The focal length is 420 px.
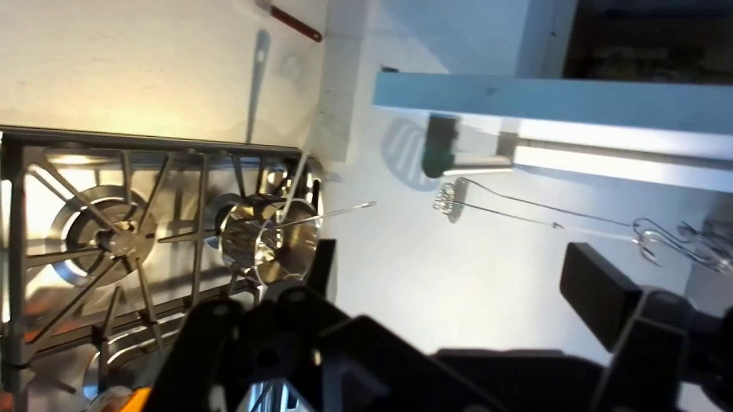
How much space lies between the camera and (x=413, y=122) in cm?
87.9

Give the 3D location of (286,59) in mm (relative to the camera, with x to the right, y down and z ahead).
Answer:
(-170, -304, 861)

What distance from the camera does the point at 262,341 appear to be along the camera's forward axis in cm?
11.2

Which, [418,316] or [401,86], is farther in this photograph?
[418,316]

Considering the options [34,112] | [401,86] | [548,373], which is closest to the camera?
[548,373]

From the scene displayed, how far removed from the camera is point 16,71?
1.582 feet

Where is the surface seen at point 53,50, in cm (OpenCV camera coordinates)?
(-38.2, -19.1, 50.9)

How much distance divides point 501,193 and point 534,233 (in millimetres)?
96

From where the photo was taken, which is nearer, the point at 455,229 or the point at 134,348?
the point at 134,348

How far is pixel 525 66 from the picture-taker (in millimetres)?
495

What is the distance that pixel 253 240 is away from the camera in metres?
0.726

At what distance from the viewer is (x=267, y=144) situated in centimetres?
86.2

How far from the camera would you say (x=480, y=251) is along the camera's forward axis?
82.4 centimetres

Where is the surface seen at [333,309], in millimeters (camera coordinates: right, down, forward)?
(-9, 27, 109)

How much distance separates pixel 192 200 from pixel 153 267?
12.5cm

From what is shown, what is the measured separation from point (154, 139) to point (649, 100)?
2.070 feet

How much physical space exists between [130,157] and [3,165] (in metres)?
0.149

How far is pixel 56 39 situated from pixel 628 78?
76.1cm

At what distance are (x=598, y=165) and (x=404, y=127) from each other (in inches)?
20.74

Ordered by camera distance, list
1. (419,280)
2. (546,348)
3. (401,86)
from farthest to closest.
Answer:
(419,280), (546,348), (401,86)

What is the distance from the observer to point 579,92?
7.30 inches

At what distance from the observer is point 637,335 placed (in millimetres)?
94
